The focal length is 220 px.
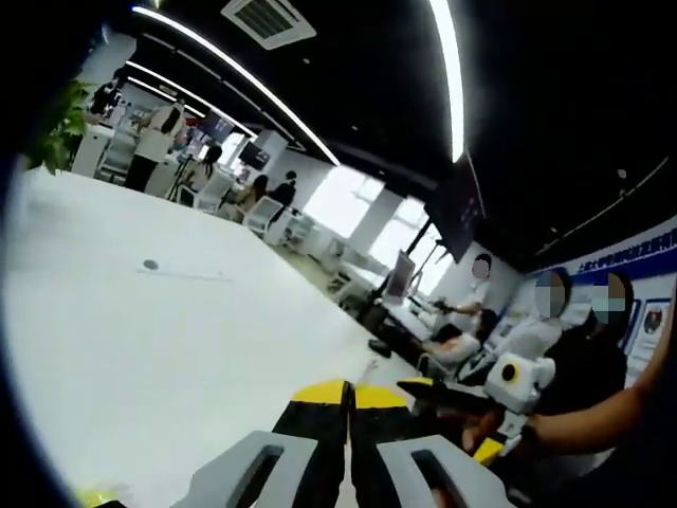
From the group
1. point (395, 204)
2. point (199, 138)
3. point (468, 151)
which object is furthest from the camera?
point (395, 204)

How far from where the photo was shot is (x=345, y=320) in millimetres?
828

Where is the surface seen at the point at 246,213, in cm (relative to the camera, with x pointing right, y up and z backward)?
(-128.7, 76.6, -252.2)

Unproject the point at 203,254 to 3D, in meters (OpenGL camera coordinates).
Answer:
(-0.431, 0.059, -0.557)

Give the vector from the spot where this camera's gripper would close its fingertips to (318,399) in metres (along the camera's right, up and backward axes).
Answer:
(-0.011, -0.002, 0.040)

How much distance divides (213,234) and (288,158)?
5.802m

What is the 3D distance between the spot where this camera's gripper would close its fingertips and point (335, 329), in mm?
586

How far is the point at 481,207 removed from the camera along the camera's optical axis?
3.424ft

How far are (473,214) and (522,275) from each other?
12.409 ft

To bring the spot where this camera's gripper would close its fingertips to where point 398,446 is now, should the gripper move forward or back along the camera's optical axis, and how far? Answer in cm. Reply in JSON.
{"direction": "back", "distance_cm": 7.5}

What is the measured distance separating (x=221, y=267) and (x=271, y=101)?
481.9 cm

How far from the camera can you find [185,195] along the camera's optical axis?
71.67 inches

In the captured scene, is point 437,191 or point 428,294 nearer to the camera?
point 437,191

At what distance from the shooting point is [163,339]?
239 millimetres

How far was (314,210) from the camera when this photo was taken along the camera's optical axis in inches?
198.96

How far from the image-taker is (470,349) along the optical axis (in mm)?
1454

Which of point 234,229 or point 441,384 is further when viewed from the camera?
point 234,229

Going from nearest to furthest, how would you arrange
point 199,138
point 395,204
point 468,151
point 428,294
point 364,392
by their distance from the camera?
point 364,392 → point 468,151 → point 199,138 → point 428,294 → point 395,204

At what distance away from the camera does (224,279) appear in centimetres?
52.5

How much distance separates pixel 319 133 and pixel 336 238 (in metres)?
2.408

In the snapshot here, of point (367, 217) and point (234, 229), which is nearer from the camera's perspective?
point (234, 229)

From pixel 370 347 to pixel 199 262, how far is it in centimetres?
59.0

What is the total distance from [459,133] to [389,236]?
291.1 cm

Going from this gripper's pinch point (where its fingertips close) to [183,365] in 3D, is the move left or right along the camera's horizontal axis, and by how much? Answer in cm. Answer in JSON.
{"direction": "left", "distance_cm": 23.2}

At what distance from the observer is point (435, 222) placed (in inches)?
33.18

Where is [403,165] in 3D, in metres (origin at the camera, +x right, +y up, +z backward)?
(1.008, 2.044, -3.775)

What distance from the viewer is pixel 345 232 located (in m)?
4.768
